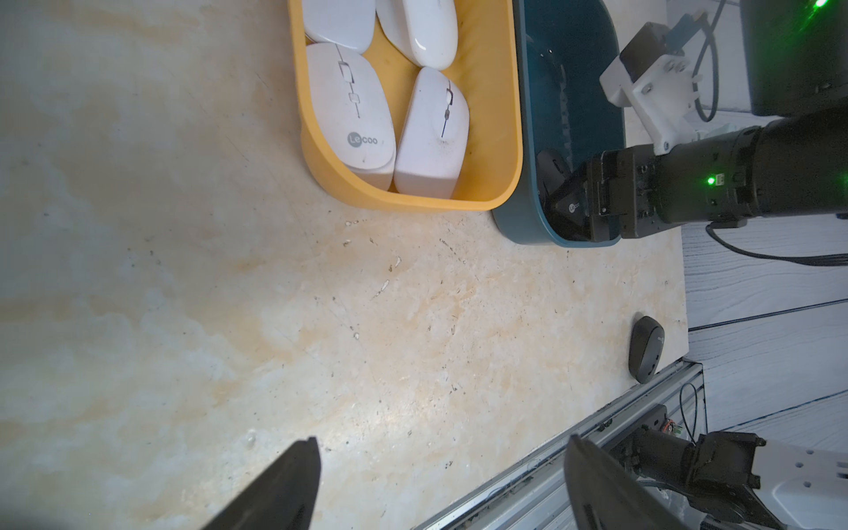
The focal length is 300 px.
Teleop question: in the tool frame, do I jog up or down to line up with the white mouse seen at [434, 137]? Go up.
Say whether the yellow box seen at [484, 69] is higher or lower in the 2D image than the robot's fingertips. In the 2D image, the yellow box seen at [484, 69] appears higher than the robot's fingertips.
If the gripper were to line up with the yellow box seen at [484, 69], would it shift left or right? Right for the yellow box seen at [484, 69].
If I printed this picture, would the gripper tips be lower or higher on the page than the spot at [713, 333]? The gripper tips are lower in the picture.
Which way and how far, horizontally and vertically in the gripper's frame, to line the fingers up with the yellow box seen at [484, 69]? You'd move 4.4 cm right and 12.2 cm up.
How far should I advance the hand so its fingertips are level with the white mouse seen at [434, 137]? 19.1 cm ahead.
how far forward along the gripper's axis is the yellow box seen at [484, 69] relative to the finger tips 23.5 cm along the approach axis.
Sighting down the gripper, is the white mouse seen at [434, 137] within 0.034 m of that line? No.
